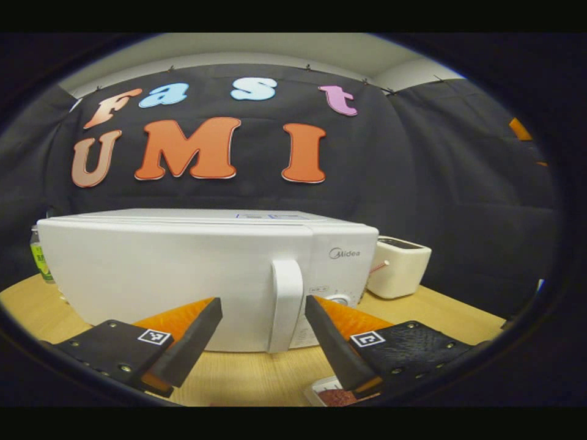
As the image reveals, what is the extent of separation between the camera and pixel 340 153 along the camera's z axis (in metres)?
0.739

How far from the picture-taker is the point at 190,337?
8.0cm

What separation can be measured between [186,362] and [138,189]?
734mm

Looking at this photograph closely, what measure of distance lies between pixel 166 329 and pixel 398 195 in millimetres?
962

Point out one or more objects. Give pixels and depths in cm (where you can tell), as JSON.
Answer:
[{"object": "white microwave oven", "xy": [185, 275], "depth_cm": 14.9}, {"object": "white toaster", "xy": [399, 266], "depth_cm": 34.5}, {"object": "bottle", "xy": [40, 259]}, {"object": "pale wooden worktop", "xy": [247, 373]}]

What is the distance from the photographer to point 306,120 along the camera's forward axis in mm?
694

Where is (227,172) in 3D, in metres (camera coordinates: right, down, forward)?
(-0.224, -0.188, 0.630)

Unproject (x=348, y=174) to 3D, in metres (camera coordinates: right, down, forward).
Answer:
(0.229, -0.206, 0.754)

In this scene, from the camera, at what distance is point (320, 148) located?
28.19 inches

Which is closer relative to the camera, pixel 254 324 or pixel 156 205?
pixel 254 324

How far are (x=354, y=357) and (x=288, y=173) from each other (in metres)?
0.678

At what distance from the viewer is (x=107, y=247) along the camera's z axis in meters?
0.123

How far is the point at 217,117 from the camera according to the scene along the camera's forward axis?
0.597 metres

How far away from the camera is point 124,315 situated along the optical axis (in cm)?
13.7

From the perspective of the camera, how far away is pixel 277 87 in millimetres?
662

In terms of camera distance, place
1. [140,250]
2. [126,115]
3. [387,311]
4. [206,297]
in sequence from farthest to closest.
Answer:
[126,115], [387,311], [206,297], [140,250]

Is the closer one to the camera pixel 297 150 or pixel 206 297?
pixel 206 297

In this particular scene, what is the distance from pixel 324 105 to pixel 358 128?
188 mm
